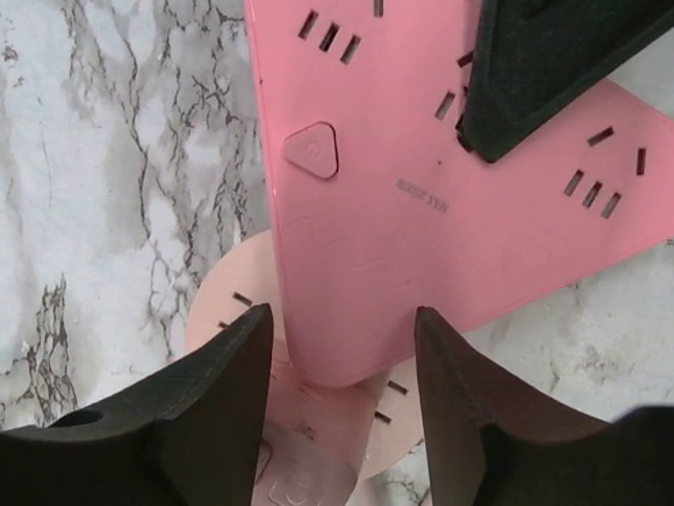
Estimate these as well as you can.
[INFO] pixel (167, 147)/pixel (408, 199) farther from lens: pixel (167, 147)
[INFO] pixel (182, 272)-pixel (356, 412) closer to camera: pixel (356, 412)
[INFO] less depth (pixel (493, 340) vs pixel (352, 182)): pixel (352, 182)
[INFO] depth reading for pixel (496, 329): 8 inches
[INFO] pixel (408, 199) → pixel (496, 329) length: 3 inches
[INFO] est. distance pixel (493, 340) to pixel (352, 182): 4 inches
